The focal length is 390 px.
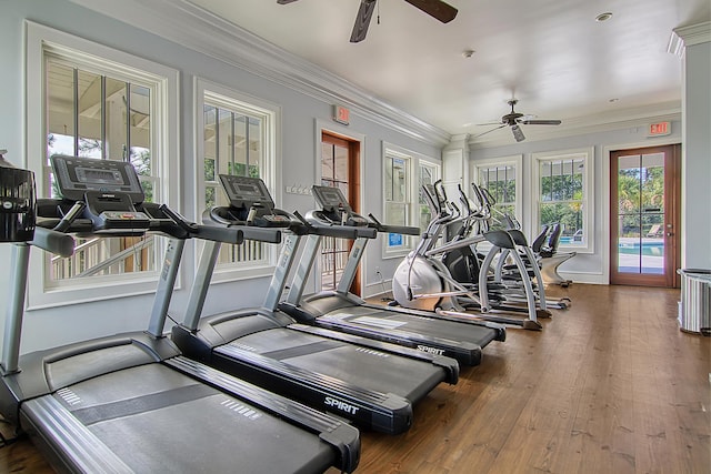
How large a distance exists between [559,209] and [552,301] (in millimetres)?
2810

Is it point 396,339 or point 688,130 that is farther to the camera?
point 688,130

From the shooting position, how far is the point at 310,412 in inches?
68.0

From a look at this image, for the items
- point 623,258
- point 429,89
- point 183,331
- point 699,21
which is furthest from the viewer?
point 623,258

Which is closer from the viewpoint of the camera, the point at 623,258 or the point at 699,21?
the point at 699,21

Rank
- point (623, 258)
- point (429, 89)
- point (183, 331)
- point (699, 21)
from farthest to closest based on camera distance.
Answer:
point (623, 258) > point (429, 89) > point (699, 21) > point (183, 331)

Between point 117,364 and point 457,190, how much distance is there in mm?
6656

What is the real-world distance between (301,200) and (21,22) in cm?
272

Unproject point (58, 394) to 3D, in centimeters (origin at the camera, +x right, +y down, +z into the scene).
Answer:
(-142, 75, 185)

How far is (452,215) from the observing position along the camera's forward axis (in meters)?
4.72

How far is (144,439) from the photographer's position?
1.53 m

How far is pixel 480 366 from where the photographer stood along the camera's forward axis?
9.30 feet

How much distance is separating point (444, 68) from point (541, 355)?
3.26 meters

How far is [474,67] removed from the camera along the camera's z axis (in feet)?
14.6

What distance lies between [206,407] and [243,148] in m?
2.89

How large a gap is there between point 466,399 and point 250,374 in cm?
130

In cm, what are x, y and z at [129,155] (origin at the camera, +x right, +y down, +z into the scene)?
(-182, -65, 312)

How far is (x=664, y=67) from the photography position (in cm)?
448

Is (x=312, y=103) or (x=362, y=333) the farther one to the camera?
(x=312, y=103)

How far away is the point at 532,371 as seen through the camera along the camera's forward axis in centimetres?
272

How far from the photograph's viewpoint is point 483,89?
518 cm

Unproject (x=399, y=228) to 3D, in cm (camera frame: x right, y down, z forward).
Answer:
(43, -9, 380)

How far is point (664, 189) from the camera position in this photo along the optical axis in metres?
6.20
